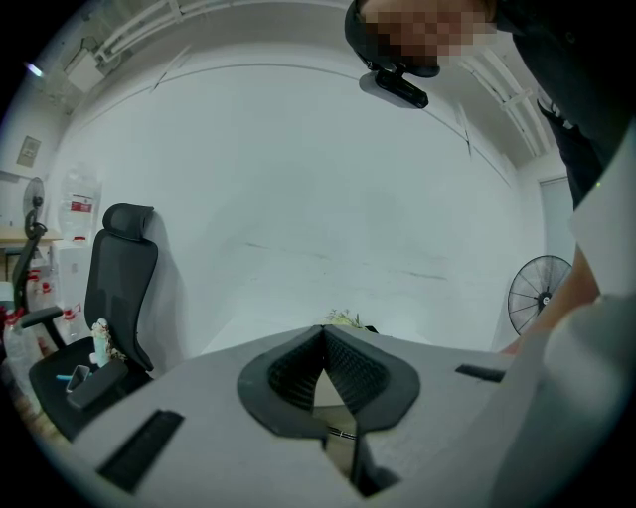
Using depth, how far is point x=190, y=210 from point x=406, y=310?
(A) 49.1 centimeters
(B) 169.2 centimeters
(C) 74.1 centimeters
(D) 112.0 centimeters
D
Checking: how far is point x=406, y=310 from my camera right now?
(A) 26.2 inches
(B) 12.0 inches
A
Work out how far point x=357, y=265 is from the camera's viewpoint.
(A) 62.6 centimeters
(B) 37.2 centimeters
A
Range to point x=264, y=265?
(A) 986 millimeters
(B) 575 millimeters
B
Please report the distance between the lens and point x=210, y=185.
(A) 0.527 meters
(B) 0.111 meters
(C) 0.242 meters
A
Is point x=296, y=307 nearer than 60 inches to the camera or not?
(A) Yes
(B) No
A
